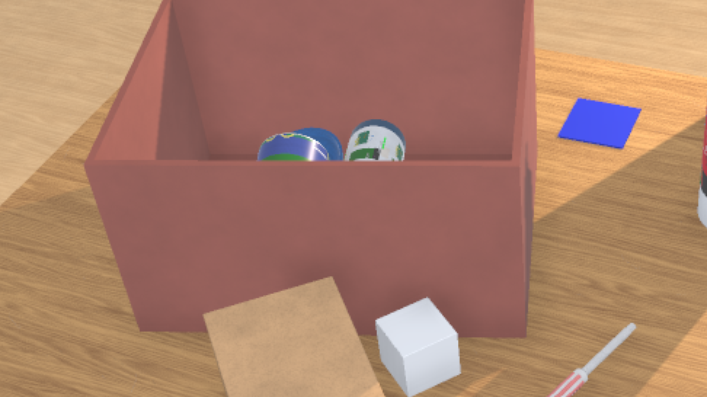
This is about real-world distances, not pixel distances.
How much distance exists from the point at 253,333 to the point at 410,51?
40.3 cm

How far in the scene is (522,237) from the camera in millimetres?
1162

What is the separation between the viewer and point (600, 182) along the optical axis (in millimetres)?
1408

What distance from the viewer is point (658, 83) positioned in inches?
60.60

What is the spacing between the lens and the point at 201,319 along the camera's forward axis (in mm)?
1287

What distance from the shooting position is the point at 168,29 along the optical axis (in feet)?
4.530

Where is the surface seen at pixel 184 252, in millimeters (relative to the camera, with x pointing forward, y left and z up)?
(1228, 164, -52)

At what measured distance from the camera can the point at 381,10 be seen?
1361mm

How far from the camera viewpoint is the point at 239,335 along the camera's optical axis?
115.1cm

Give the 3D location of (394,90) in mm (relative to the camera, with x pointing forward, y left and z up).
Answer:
(1427, -47, 122)

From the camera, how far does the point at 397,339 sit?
3.865 feet

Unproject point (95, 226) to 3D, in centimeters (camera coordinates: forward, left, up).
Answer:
(145.4, 29.3, -3.2)

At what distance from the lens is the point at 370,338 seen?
1264 mm
